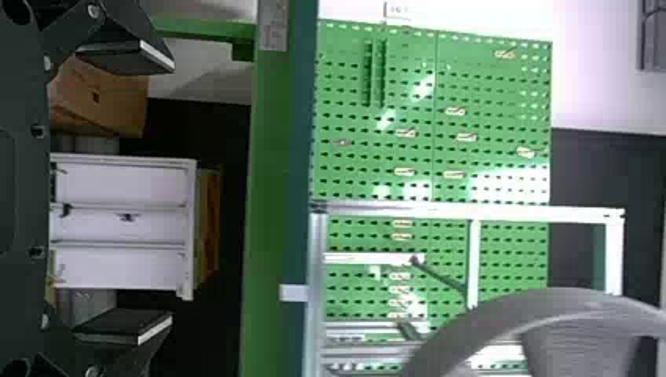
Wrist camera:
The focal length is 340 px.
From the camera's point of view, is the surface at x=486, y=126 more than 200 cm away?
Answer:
nope
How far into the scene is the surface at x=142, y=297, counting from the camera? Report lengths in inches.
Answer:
48.6 in
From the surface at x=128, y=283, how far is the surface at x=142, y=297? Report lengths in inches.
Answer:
17.1 in
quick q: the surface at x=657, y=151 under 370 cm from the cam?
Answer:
yep
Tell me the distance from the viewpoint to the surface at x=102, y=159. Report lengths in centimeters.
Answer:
83.8 cm
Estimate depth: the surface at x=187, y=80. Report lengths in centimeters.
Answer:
137.6 cm
